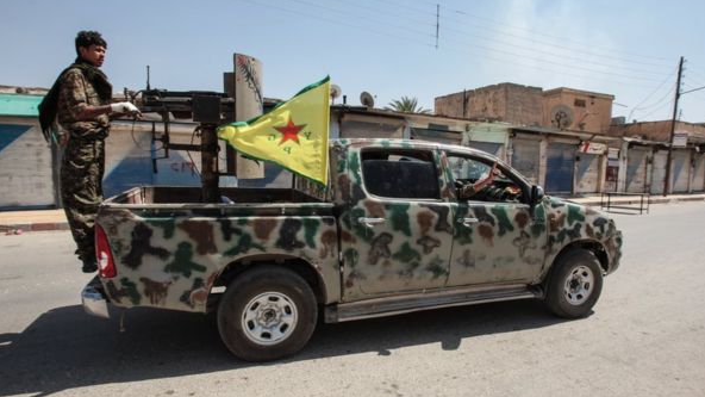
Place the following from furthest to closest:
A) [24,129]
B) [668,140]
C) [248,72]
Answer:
[668,140]
[24,129]
[248,72]

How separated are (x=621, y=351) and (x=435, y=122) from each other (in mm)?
15963

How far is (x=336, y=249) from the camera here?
3536 mm

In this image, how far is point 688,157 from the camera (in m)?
31.8

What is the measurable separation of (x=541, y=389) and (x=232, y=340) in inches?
92.0

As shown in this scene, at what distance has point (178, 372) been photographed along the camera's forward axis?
3.24 meters

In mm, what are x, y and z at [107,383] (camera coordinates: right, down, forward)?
(-1770, 1334, 3057)

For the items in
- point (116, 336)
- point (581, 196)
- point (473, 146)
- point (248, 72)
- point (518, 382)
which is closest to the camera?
point (518, 382)

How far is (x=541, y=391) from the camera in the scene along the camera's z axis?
3039 mm

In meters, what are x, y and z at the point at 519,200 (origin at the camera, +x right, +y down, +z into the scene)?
(1.71, 0.02, 4.34)

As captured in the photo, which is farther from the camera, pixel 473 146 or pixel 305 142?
pixel 473 146

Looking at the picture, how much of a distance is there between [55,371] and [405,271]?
9.40ft

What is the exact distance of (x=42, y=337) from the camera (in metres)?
3.82

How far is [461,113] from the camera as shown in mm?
30287

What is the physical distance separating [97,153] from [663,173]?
35597 millimetres

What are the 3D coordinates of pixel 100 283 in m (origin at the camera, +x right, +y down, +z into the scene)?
(-2.00, 0.67, 3.35)

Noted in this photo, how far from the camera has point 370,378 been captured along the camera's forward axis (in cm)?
320

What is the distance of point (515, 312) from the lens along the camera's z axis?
468cm

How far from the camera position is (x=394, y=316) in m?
4.54

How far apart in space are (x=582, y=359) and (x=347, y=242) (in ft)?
7.25

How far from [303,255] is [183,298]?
97 centimetres

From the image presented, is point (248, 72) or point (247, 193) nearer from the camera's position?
point (247, 193)

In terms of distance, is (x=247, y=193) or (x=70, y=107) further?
(x=247, y=193)
